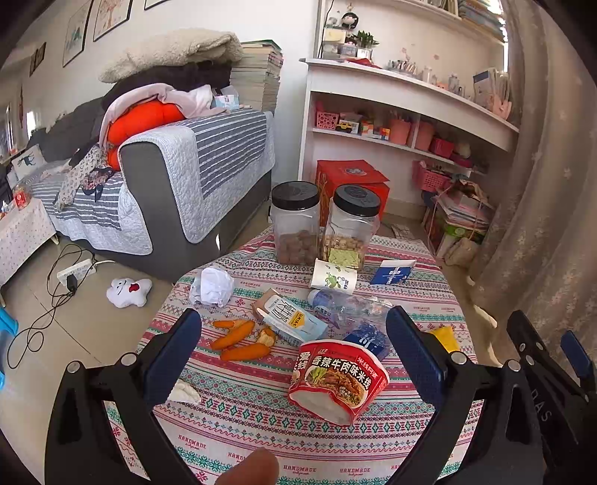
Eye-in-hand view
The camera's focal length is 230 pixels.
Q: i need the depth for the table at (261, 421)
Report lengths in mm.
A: roughly 235 millimeters
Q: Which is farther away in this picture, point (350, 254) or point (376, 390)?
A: point (350, 254)
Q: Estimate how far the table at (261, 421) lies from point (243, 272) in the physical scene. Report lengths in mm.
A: roughly 305 millimeters
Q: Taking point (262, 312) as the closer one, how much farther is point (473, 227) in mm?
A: roughly 442 millimeters
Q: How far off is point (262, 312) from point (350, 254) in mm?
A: roughly 230 millimeters
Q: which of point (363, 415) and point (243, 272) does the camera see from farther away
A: point (243, 272)
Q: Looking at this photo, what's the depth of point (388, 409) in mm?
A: roughly 251 millimeters
